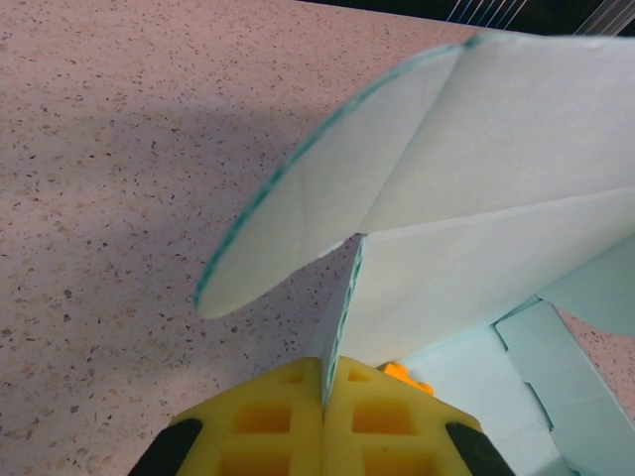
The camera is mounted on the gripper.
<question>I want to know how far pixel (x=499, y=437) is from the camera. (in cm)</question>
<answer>20.2 centimetres</answer>
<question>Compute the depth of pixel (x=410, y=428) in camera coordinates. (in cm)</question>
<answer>6.5 centimetres</answer>
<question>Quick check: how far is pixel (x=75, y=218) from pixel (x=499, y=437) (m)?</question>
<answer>0.251 metres</answer>
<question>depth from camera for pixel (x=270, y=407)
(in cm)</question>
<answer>7.1 centimetres</answer>
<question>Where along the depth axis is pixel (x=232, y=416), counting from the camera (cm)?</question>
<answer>6.6 centimetres</answer>
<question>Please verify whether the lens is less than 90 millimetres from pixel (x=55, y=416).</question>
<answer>no</answer>
